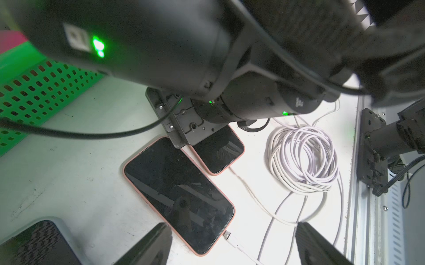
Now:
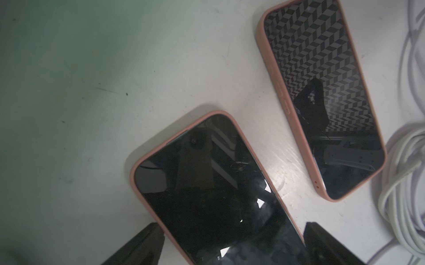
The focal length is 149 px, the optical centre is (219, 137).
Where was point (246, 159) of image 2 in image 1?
[178, 152]
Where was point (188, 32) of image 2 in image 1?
[142, 102]
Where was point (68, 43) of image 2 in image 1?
[86, 116]
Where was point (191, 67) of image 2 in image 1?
[145, 116]
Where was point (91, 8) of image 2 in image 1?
[97, 101]
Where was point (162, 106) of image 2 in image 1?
[132, 135]
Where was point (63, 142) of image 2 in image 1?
[82, 159]
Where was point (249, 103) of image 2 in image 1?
hidden
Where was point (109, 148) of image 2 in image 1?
[105, 158]
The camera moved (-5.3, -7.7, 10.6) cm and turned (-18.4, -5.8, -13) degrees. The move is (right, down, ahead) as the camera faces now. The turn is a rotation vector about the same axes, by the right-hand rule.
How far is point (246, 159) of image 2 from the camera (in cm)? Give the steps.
In image 1: (178, 152)
Lens distortion: small
Corrected for the turn = (178, 152) rotated by (18.4, 5.8, 13) degrees = (196, 96)
Disparity in y = 96 - 159 = -63 px
Pixels from centre = 96 - 137 = -41 px
Depth = (focal length * move down - pixels from centre * move ahead) / disparity = (149 * (-7.7) - (-41) * 10.6) / (-63) = (-1147.3 - (-434.6)) / (-63) = -712.7 / (-63) = 11.3 cm
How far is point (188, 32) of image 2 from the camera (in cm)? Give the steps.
In image 1: (142, 102)
Lens distortion: small, but non-square pixels can throw off triangulation
Depth by eye ≈ 10.5 cm
